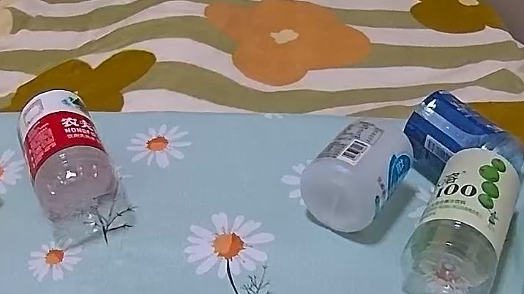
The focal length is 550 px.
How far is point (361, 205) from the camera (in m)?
0.365
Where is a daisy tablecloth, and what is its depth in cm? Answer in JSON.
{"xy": [190, 293], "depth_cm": 35.6}
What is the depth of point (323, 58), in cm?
87.7
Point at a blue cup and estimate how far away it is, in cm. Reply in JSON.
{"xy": [455, 136], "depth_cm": 39.3}
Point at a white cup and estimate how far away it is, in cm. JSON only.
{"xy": [356, 183], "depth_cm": 36.1}
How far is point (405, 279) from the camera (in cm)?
36.8
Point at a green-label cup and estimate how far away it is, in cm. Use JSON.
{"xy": [462, 227], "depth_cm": 32.5}
